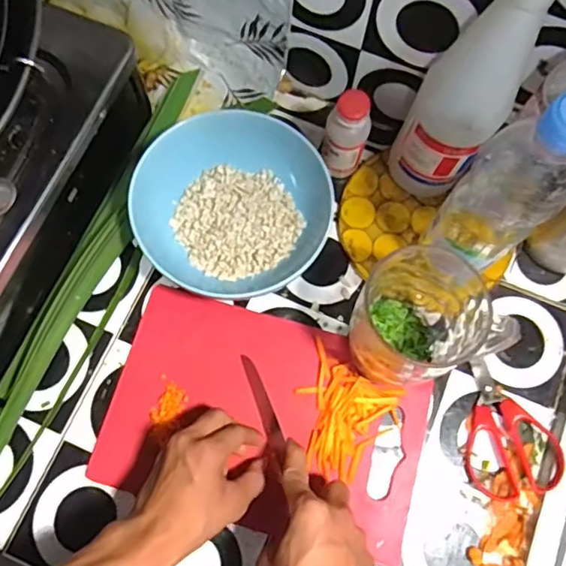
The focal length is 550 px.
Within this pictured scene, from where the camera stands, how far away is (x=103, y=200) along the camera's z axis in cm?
52.5

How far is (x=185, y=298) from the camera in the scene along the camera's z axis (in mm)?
517

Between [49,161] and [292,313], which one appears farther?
[292,313]

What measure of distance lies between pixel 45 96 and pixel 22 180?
0.073m

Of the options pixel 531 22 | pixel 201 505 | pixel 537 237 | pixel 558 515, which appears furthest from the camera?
pixel 537 237

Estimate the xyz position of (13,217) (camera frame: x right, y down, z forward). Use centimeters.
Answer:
(-20.4, -5.0, 41.3)

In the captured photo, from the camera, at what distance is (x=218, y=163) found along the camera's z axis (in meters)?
0.522

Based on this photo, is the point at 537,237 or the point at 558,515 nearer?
the point at 558,515

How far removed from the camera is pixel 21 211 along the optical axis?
0.415m

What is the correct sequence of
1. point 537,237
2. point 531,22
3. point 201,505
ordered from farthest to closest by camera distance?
point 537,237 > point 201,505 > point 531,22

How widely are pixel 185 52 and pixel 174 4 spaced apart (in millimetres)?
52

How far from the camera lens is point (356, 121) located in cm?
46.1

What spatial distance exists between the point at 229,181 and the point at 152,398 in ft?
0.700

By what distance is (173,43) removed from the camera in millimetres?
574

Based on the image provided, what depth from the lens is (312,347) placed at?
0.504m

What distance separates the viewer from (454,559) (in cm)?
46.1

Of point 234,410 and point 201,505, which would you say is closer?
point 201,505

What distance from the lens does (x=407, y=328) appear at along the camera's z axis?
0.491m

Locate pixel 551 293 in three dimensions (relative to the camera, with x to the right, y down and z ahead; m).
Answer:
(0.259, 0.010, 0.527)

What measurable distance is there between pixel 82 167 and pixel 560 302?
0.453 metres

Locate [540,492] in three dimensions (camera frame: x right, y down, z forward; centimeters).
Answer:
(22.0, 17.9, 46.6)

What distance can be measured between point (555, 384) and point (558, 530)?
0.411 feet

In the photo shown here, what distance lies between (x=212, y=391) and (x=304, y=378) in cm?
8.3
